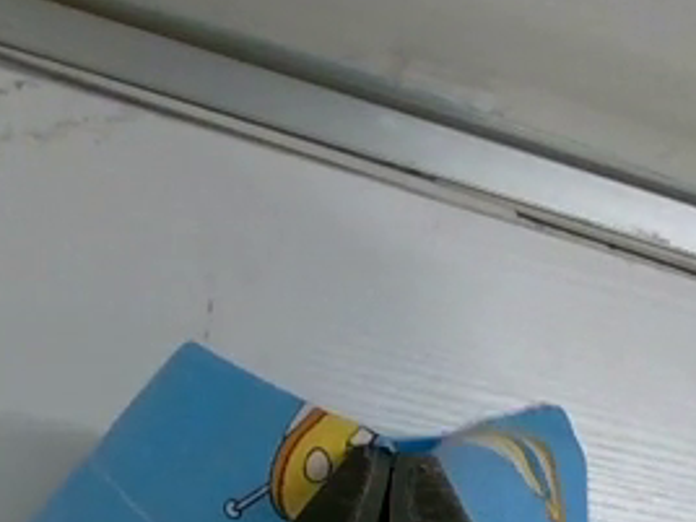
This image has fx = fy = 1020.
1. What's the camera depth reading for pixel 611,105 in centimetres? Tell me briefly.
Around 36.2cm.
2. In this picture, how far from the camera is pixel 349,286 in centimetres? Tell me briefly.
Estimated at 36.6cm.
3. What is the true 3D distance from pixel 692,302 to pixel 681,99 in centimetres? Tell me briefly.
approx 8.2cm
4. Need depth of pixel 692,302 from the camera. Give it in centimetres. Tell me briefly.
Its depth is about 38.2cm.
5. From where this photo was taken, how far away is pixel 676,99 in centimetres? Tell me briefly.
Roughly 34.7cm.
